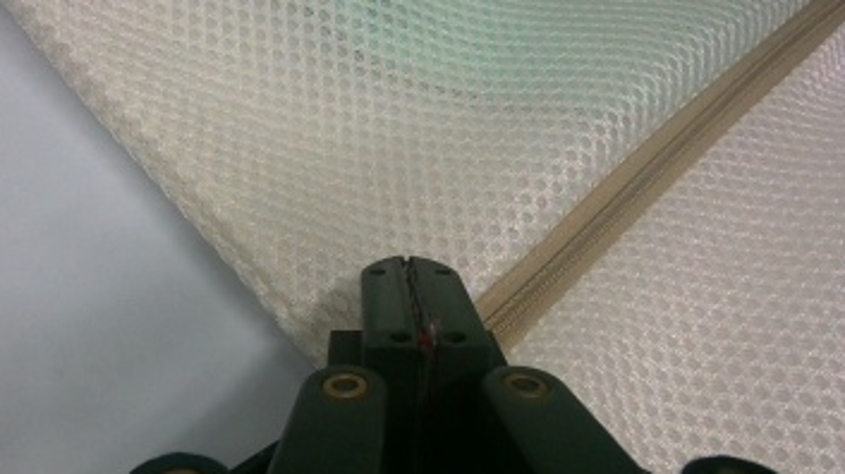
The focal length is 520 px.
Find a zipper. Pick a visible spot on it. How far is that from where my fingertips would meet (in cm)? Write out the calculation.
Where the fingertips would meet: at (401, 322), depth ≈ 11.4 cm
Zipper: at (664, 156), depth ≈ 14.3 cm
Forward = object depth − fingertip depth = 14.3 − 11.4 = 2.9 cm
Right of the fingertips ≈ 7.6 cm
Down from the fingertips ≈ -4.4 cm
Total distance = √(forward² + right² + down²) = √(2.9² + 7.6² + (-4.4)²) = 9.2 cm
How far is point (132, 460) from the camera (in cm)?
10.2
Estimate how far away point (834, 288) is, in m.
0.134
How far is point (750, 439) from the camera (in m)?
0.102
